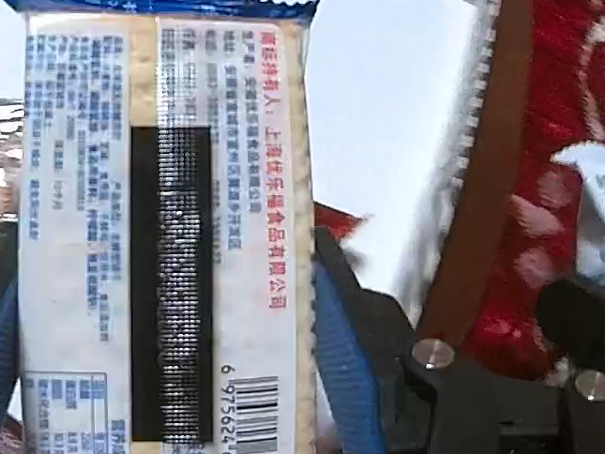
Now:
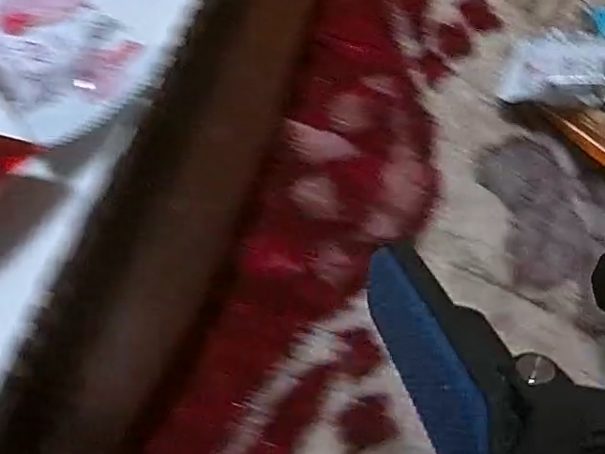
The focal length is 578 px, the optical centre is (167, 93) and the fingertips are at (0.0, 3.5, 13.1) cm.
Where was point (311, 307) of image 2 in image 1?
[529, 370]
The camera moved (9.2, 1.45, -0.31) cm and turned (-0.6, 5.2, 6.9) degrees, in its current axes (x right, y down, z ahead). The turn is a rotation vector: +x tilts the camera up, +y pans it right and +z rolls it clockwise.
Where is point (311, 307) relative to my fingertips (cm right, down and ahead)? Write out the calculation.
In image 1: (529, 370)
Lens distortion: too large to triangulate
Estimated depth ~ 20.8 cm
Right of the camera ~ 5.6 cm
Down from the camera ~ 8.3 cm
From the fingertips = (right, down, depth) - fingertips = (5.6, 8.3, 20.8) - (0.0, 3.5, 13.1) = (5.6, 4.8, 7.7) cm
If I closed now, would that point be between the fingertips? no
